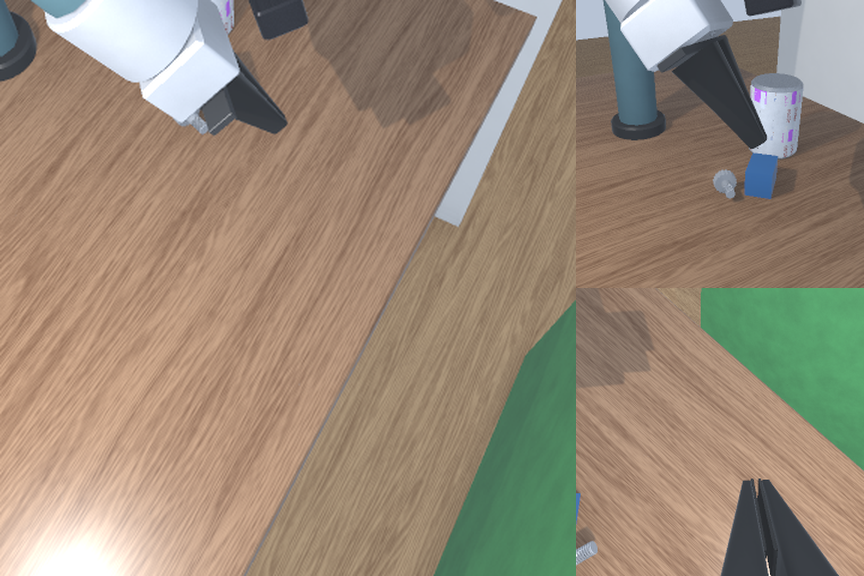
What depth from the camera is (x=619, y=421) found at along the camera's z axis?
0.243 m

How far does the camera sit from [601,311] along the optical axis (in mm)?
271

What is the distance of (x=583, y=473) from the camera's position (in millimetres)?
228

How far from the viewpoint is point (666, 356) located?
10.45 inches

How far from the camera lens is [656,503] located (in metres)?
0.227

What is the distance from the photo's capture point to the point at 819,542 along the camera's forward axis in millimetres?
233

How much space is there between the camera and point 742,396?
0.862 feet

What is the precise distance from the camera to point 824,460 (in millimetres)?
254
